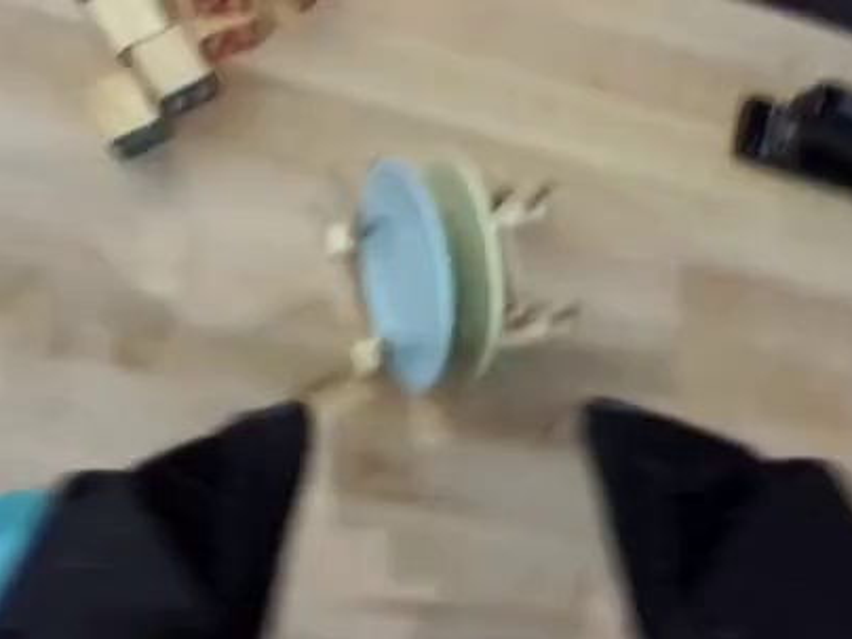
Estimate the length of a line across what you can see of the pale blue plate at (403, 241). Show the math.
Physical size ≈ 10.8 cm
Edges: (399, 162), (415, 391)
Size in pixels = √((415 - 399)² + (391 - 162)²) = 230 px
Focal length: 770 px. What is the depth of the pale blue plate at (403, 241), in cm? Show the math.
Distance from the camera = focal length × physical size / size in pixels = 770 × 10.8 / 230 = 36.2 cm
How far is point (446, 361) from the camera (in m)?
0.339
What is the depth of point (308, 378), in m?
0.428
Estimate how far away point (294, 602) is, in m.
0.421
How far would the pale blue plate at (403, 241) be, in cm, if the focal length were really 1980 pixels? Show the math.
Distance from the camera = focal length × physical size / size in pixels = 1980 × 10.8 / 230 = 93.0 cm
